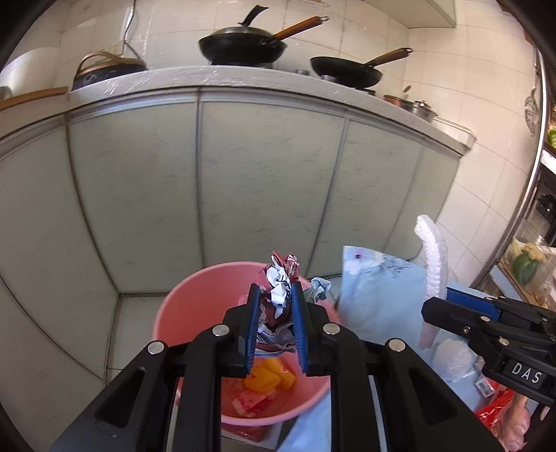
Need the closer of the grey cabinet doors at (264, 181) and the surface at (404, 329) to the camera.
surface at (404, 329)
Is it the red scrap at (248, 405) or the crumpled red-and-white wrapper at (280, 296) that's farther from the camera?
red scrap
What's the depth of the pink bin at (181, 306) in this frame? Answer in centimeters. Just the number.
25.9
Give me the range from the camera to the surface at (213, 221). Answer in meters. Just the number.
0.607
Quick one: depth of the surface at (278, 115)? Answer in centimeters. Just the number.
47.6
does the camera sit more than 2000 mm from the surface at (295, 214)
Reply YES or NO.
NO
